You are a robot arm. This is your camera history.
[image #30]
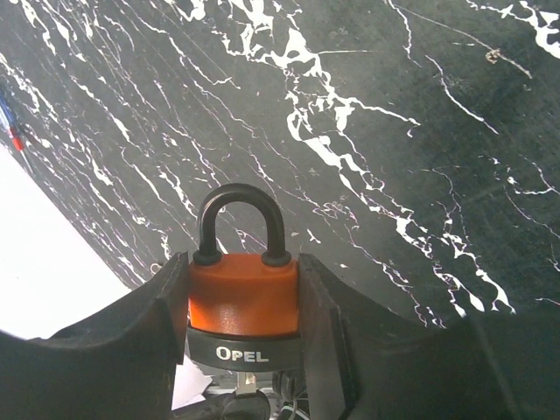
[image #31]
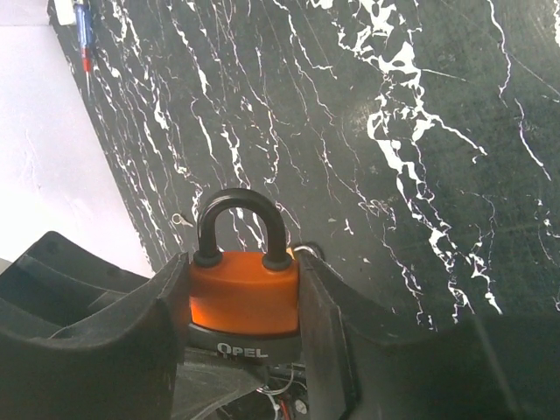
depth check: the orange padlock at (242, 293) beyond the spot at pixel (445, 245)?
No
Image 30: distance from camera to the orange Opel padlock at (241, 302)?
13.7 cm
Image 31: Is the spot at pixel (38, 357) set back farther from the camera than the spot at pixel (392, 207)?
No
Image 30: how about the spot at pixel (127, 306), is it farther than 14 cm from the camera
No
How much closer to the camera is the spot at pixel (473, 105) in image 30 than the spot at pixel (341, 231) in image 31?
16.8 cm
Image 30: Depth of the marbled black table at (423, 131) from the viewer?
22.2 cm
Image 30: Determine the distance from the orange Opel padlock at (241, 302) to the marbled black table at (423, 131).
14.9 cm
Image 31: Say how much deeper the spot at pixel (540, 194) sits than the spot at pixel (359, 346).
18.1 cm
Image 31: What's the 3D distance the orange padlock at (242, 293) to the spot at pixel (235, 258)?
1.4 cm
